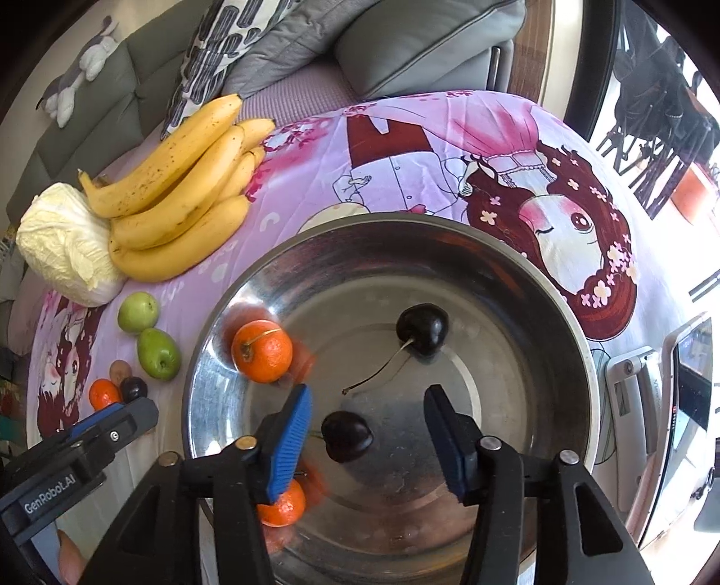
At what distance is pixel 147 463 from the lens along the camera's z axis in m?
0.155

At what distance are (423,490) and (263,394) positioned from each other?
0.373ft

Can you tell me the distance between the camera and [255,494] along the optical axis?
0.060 m

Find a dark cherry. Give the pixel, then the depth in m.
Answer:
(346, 435), 0.130 m

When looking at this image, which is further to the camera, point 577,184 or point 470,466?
point 577,184

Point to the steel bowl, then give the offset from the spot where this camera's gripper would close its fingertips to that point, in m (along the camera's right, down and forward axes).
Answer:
(450,224), offset (0.048, -0.090, 0.019)

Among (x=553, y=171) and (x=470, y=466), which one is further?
(x=553, y=171)

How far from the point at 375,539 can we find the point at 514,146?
1.112 ft

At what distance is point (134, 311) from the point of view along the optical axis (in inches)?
7.21

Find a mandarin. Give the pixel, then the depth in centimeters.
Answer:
(262, 351), 14.5 centimeters

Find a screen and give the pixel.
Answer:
(688, 383)

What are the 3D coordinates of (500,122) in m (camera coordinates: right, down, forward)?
(0.150, -0.216, 0.223)

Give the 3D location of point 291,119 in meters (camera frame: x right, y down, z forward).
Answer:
(-0.105, -0.283, 0.310)

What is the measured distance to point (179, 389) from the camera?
0.576 feet

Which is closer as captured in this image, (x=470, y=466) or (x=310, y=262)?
(x=470, y=466)

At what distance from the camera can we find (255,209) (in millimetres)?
232

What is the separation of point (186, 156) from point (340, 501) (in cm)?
28.0

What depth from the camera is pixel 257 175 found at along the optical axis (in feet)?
0.842

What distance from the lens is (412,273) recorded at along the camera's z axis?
172mm

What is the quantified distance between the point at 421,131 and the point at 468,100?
11.2 cm

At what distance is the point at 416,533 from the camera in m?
0.120
